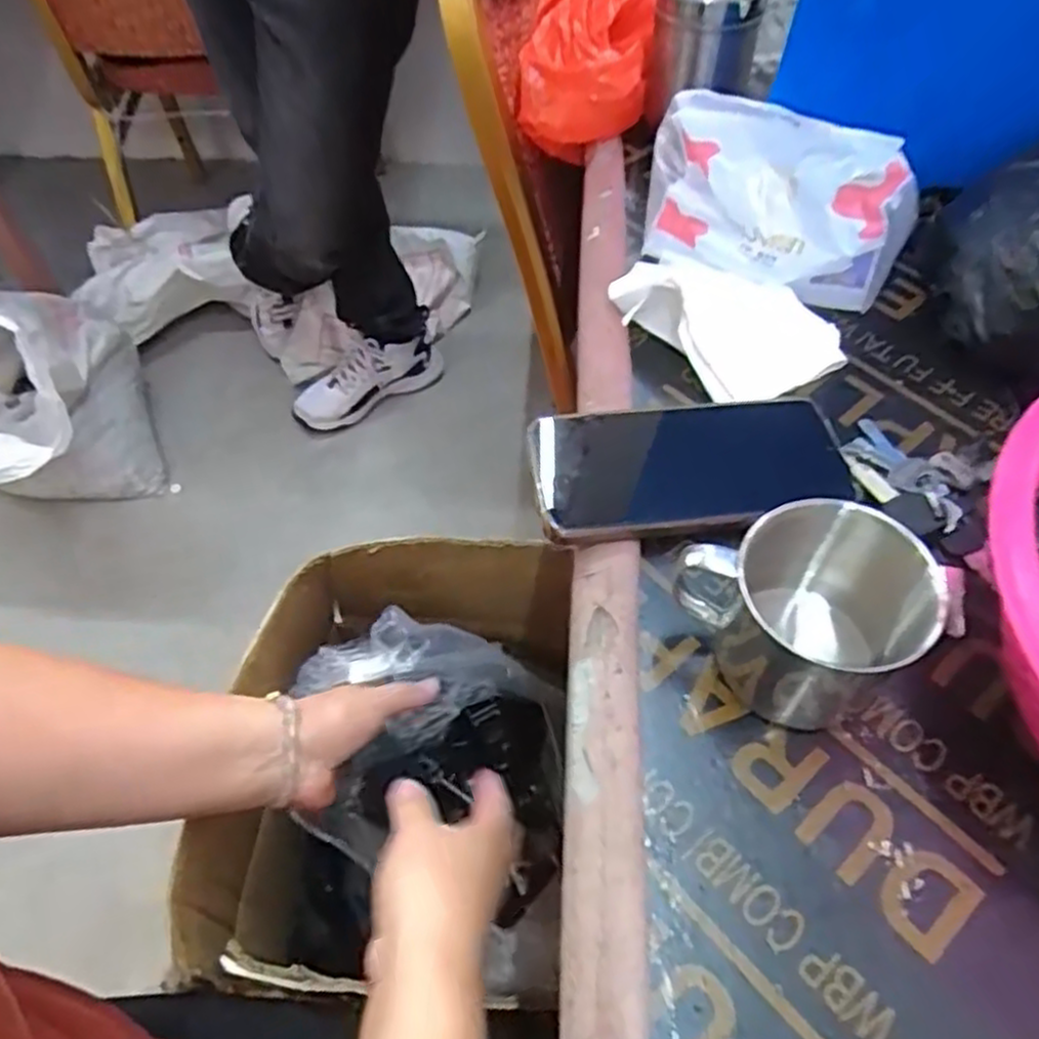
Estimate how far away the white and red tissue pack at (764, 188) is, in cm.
47.0
